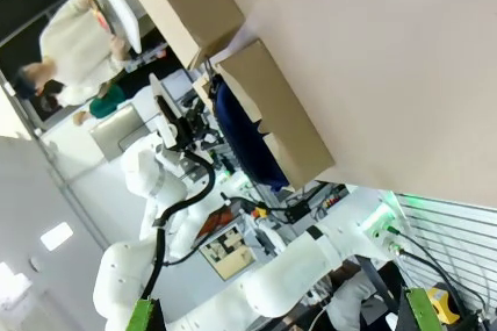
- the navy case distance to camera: 68.4 centimeters
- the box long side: 23.7 centimeters
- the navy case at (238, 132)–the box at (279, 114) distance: 7.5 centimeters
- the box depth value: 65.4 centimeters
